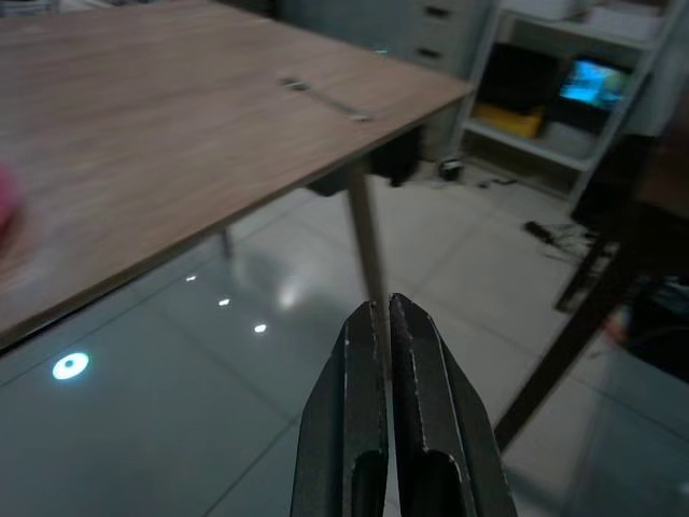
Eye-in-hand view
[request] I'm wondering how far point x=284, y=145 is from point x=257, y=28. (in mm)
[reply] Around 473 mm.
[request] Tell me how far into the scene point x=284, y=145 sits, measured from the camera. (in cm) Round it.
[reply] Around 44 cm.
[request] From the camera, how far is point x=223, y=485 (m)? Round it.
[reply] Around 0.86 m.
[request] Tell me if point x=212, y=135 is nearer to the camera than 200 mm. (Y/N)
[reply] N.
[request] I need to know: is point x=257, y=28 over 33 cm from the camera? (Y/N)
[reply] Y.
